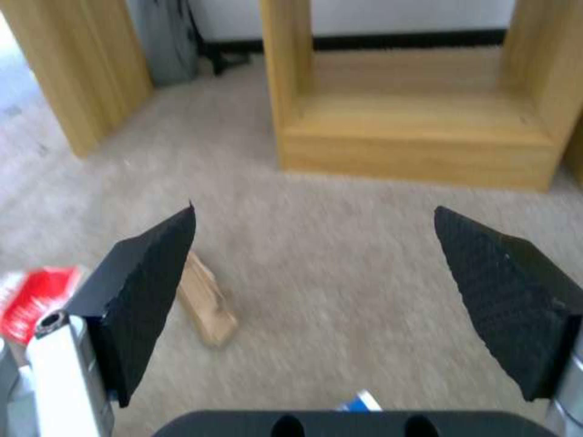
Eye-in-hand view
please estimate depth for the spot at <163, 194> 0.745 m.
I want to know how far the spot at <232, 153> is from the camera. 0.818 m.
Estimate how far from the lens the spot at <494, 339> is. 0.090 m.
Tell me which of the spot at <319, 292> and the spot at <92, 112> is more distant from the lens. The spot at <92, 112>.
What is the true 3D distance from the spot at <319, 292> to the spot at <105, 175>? 0.687 m.
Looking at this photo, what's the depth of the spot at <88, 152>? 0.923 m.
